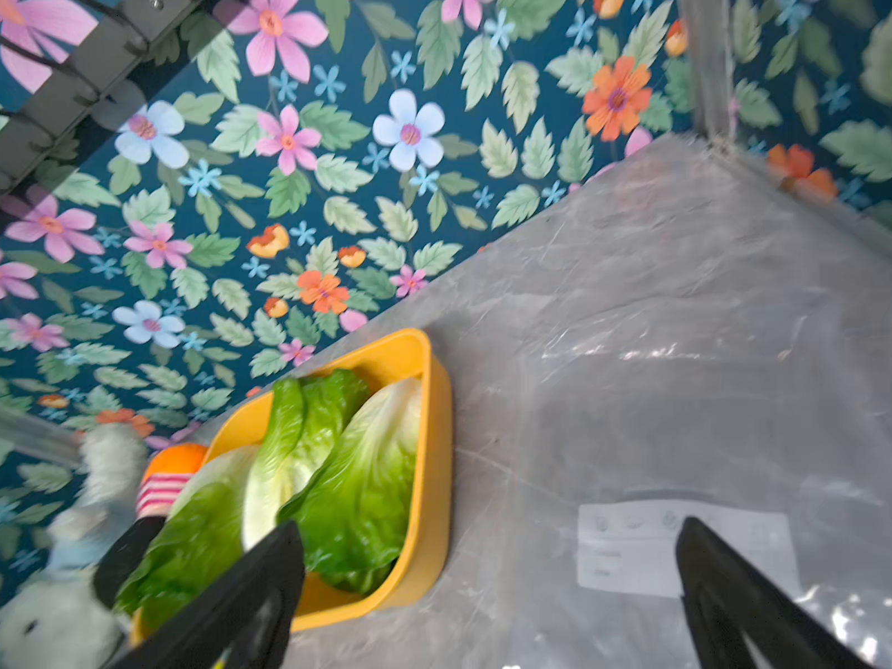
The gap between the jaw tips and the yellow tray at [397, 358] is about 343 millimeters.
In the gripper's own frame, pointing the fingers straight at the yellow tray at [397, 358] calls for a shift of 96 millimeters left and 133 millimeters down.
